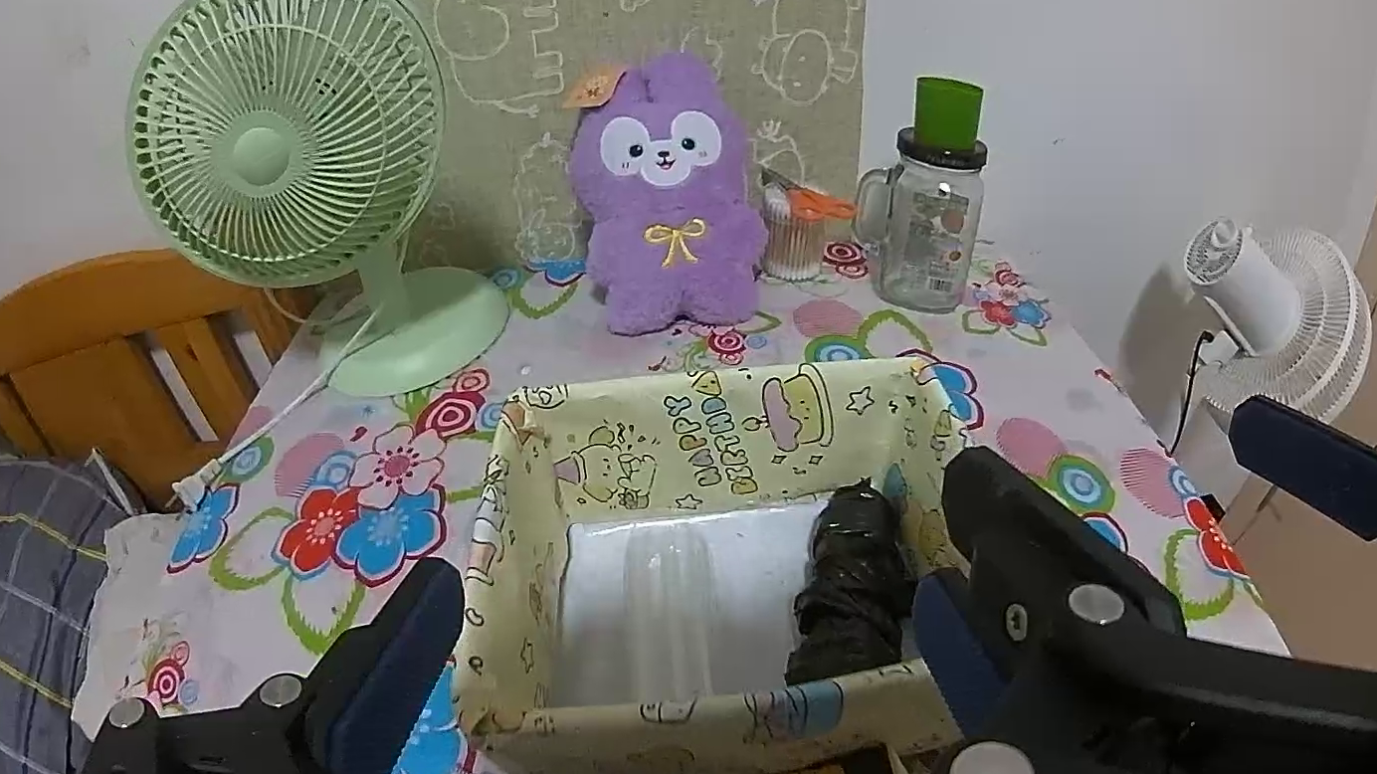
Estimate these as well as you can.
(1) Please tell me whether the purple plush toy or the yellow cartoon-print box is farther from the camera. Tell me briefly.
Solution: The purple plush toy, by depth.
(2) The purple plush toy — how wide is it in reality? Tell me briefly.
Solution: It's about 0.124 metres across.
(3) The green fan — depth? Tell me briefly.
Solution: Estimated at 0.251 metres.
